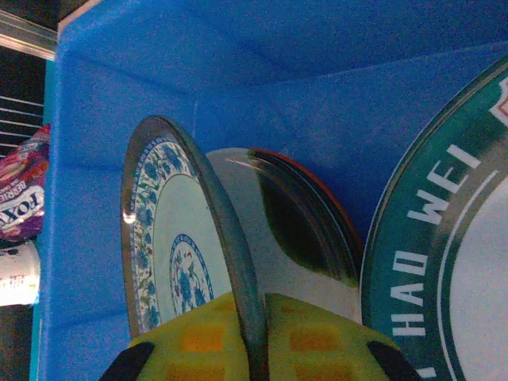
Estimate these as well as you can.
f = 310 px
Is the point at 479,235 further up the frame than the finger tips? Yes.
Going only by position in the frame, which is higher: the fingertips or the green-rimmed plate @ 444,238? The green-rimmed plate @ 444,238 is higher in the frame.
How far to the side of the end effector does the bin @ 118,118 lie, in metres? It comes to 0.087 m left.
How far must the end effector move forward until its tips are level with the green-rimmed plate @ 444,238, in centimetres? Looks like 2.3 cm.
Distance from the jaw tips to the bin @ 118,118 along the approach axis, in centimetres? Around 12.4 cm forward.
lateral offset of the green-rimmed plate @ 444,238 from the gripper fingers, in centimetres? For the green-rimmed plate @ 444,238: 6.6 cm right.
